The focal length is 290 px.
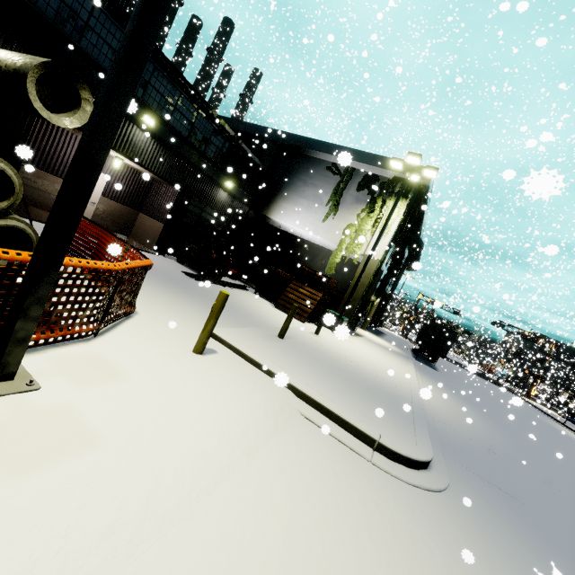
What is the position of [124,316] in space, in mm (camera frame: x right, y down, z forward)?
(-3038, 544, 5355)

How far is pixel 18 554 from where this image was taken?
1.72 metres

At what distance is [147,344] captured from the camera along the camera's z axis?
16.4ft

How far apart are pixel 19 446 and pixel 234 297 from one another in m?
10.9

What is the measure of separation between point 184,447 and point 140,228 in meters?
14.9

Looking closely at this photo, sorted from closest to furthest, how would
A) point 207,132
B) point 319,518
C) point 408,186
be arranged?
point 319,518
point 207,132
point 408,186

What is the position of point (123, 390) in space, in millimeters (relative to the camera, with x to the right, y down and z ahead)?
(-2024, 1270, 3549)

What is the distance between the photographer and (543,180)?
54.1 inches

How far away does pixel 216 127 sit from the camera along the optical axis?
49.4 ft

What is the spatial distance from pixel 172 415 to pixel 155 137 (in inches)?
509

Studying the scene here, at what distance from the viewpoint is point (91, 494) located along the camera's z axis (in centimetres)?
222

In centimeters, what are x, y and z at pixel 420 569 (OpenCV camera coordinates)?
(146, 309, 316)

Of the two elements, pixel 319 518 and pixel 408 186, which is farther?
pixel 408 186

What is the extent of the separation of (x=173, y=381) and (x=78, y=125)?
18.1 ft

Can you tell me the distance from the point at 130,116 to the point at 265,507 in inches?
541

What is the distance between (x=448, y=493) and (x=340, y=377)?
3.42 meters

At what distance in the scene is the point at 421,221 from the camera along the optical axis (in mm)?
22469

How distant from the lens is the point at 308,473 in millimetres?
3840

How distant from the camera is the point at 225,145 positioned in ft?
53.2

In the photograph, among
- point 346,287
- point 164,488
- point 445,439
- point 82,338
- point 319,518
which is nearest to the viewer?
point 164,488

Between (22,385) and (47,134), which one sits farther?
(47,134)

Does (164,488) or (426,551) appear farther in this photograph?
(426,551)

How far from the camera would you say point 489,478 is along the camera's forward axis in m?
6.61
